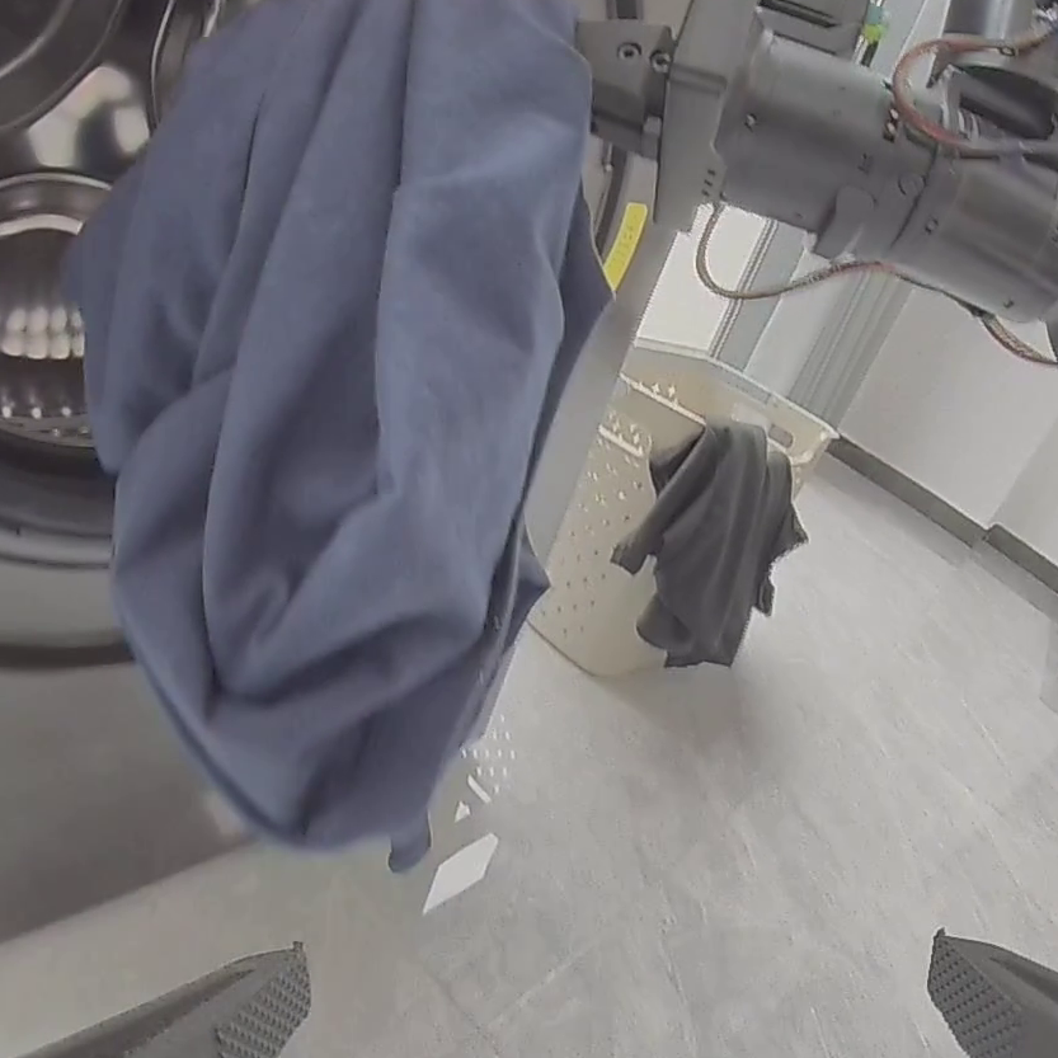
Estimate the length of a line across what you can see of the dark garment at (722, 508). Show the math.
Actual size ≈ 26.3 cm
Opposite edges: (664, 662), (755, 424)
Apparent size = √((755 − 664)² + (662 − 424)²) = 255 px
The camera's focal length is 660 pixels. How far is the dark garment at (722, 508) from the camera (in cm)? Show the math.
Distance = focal length × actual size / apparent size = 660 × 26.3 / 255 = 68.1 cm
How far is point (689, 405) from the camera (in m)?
0.98
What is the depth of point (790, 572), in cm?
136.1
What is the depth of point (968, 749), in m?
1.04
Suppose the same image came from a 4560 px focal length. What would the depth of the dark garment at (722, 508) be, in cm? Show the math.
Distance = focal length × actual size / apparent size = 4560 × 26.3 / 255 = 470.3 cm
